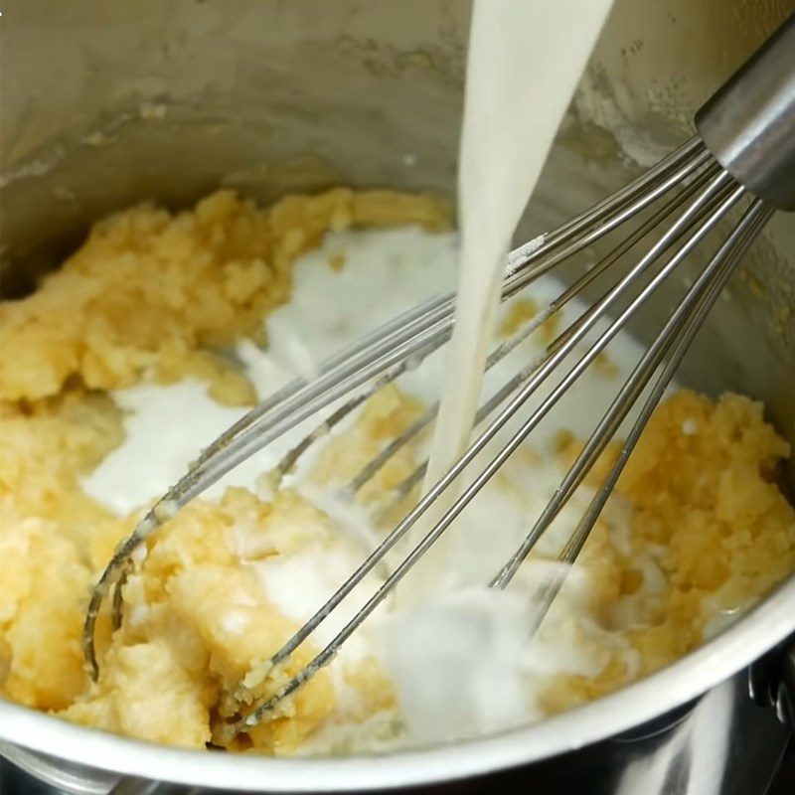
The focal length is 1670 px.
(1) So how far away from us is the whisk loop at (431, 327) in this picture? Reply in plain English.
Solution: Approximately 11.0 inches.
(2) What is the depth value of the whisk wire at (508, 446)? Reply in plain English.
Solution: Roughly 10.1 inches.
